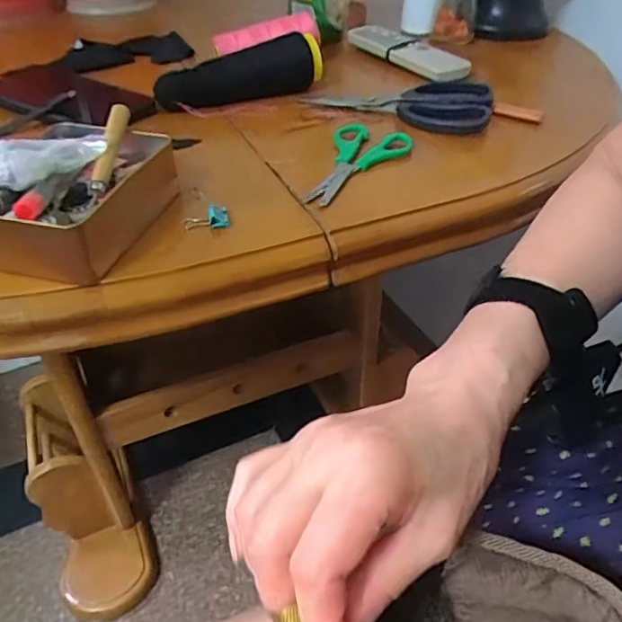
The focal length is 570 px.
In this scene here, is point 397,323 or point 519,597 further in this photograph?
point 397,323

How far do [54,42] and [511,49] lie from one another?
1.862 feet

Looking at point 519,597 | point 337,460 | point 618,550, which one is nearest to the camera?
point 337,460

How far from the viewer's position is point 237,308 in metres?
0.369

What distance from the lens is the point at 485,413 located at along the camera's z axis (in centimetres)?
26.4

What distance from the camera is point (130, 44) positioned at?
0.630 metres

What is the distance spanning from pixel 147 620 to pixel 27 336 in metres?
0.726

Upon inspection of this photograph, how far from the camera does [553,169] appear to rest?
43.9cm

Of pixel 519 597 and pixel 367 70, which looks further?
pixel 367 70

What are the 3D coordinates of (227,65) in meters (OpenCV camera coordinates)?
(-0.075, -0.222, 0.510)

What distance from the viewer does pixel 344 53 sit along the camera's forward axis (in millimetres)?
609

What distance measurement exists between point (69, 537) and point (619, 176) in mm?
981

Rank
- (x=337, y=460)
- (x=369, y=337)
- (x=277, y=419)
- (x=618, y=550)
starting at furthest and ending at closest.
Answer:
(x=277, y=419) → (x=369, y=337) → (x=618, y=550) → (x=337, y=460)

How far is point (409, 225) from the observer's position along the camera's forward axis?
0.393 meters

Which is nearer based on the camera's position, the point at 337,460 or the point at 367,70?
the point at 337,460

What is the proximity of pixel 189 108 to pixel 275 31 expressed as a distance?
143mm

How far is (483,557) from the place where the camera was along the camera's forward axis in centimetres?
27.5

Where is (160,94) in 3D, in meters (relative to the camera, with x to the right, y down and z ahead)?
(-0.135, -0.194, 0.508)

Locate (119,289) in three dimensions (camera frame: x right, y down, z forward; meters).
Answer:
(-0.113, -0.012, 0.333)

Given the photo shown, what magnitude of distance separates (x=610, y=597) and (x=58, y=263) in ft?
1.040

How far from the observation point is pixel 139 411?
0.825 m

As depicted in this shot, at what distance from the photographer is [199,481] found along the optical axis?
1.059 metres

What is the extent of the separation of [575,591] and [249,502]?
0.149m
